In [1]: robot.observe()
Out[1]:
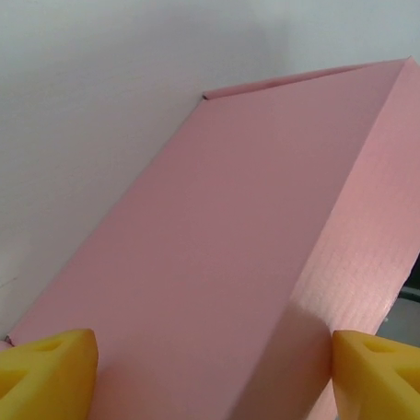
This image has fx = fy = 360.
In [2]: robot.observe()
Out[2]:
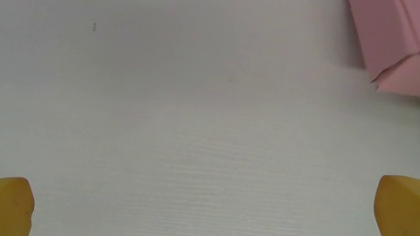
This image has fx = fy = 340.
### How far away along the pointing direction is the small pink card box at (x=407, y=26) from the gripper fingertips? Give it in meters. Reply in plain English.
In the gripper's forward direction, the gap from the tips to the small pink card box at (x=407, y=26) measures 0.131 meters.

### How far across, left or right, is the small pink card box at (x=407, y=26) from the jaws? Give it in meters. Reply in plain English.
Lining my fingers up with the small pink card box at (x=407, y=26) takes a sideways move of 0.128 meters right.

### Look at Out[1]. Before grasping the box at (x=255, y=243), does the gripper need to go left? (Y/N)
N

